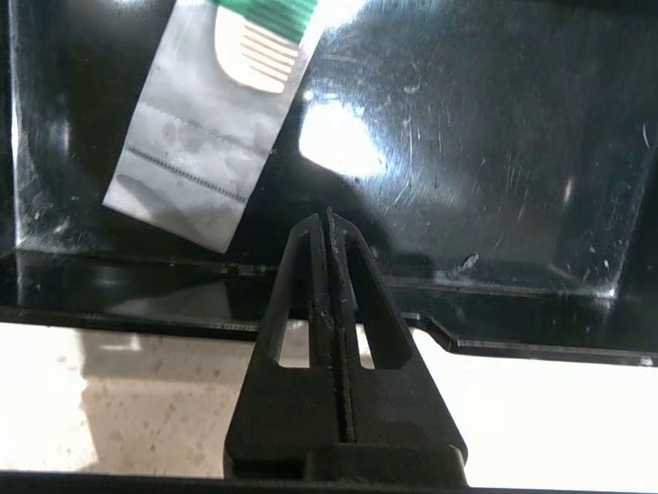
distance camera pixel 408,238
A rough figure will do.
approximately 160 millimeters
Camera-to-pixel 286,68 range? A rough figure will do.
approximately 141 millimeters
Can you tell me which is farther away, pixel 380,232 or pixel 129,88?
pixel 380,232
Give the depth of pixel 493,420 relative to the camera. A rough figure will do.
approximately 179 millimeters
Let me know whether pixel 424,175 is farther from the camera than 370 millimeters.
no
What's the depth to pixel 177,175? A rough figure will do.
approximately 142 millimeters
